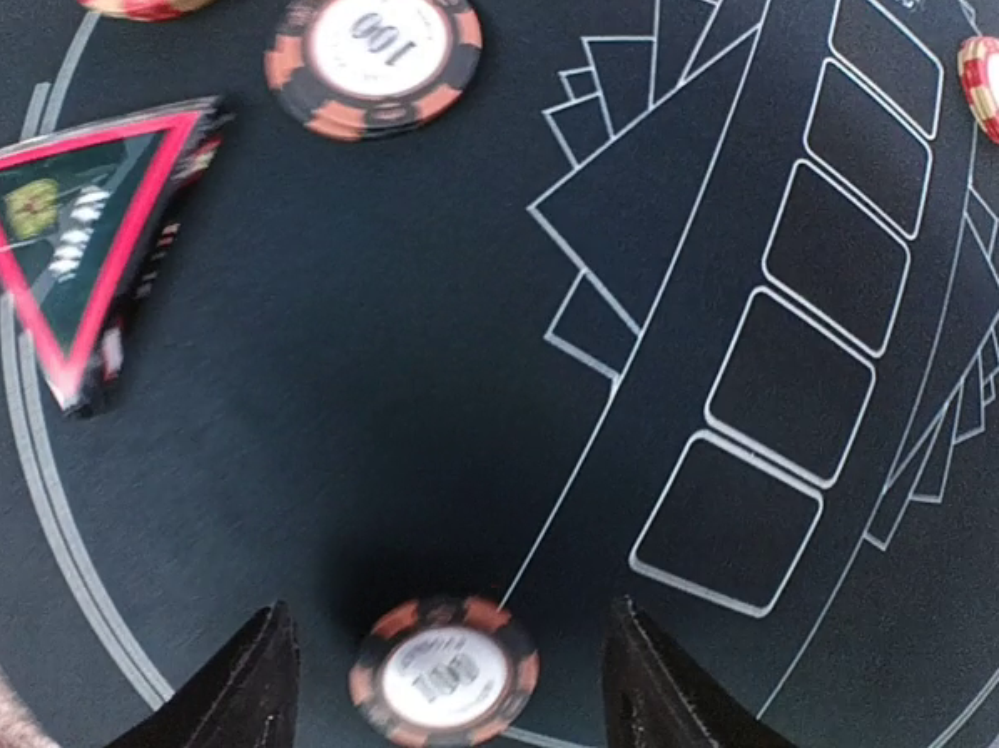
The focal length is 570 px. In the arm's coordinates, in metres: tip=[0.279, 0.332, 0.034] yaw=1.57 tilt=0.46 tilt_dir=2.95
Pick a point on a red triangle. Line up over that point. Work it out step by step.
Red triangle: at (81, 222)
Going straight down, the gripper lands at: (445, 603)
Error right in the picture ≈ -0.072 m
Error up in the picture ≈ 0.078 m
Picture right, in the arm's axes = (cos(yaw), sin(yaw)) = (cos(1.57), sin(1.57)) = (0.001, 1.000)
Picture up, in the arm's axes = (-sin(yaw), cos(yaw)) = (-1.000, 0.001)
Move = error right × picture right + error up × picture up = -0.072 × (0.001, 1.000) + 0.078 × (-1.000, 0.001) = (-0.078, -0.072) m
Target = tip + move = (0.279, 0.332) + (-0.078, -0.072) = (0.201, 0.260) m
Distance to move = √((-0.078)² + (-0.072)²) = 0.106 m
Already lined up (within 0.02 m)? 0.106 ≥ 0.02, so no
